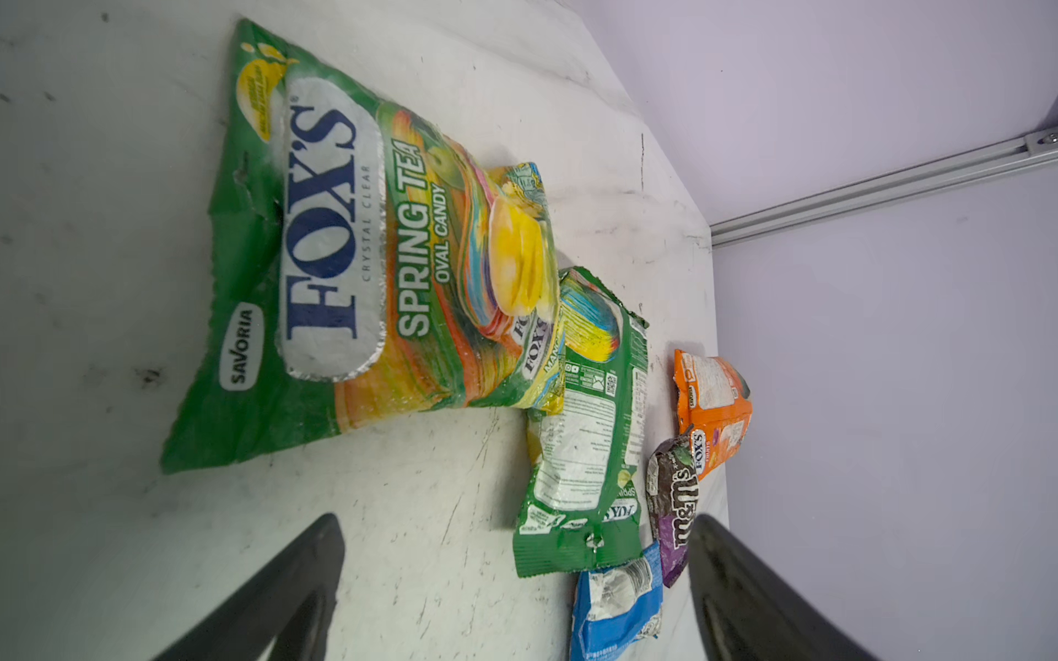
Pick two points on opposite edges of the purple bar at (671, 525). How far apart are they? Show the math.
Physical size: about 11.7 cm
Edge pixels: (671, 438), (671, 585)
Apparent size = 585 - 438 = 147 px
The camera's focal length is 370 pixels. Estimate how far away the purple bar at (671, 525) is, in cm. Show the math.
Distance from the camera = focal length * physical size / apparent size = 370 * 11.7 / 147 = 29.4 cm
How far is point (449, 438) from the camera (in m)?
0.174
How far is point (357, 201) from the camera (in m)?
0.124
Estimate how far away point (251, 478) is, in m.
0.116
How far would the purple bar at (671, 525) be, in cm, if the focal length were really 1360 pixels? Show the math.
Distance from the camera = focal length * physical size / apparent size = 1360 * 11.7 / 147 = 108.2 cm
